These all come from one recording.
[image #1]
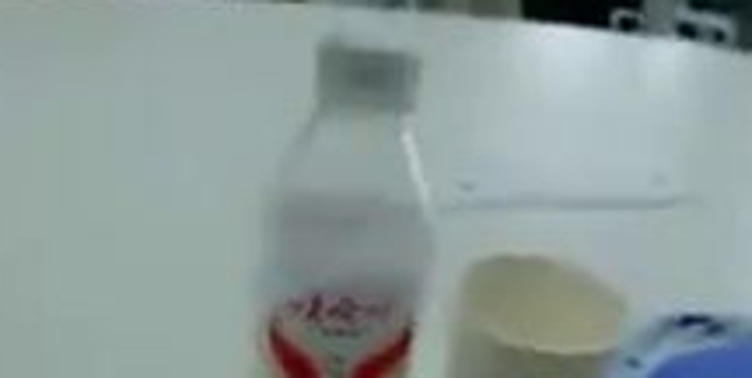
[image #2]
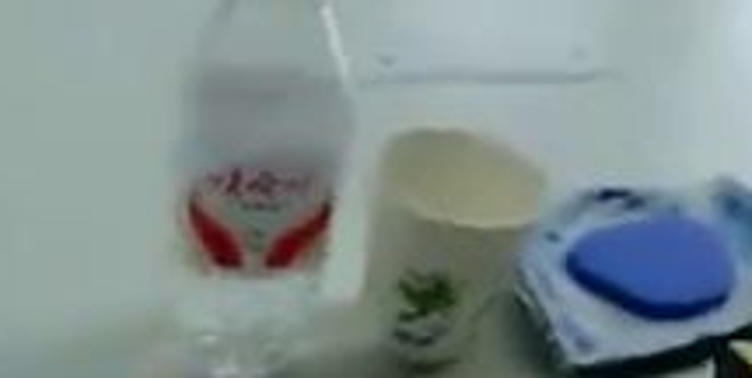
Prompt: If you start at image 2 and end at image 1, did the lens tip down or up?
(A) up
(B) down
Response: A

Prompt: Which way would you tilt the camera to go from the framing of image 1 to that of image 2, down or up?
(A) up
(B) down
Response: B

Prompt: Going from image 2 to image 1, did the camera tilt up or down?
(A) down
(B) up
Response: B

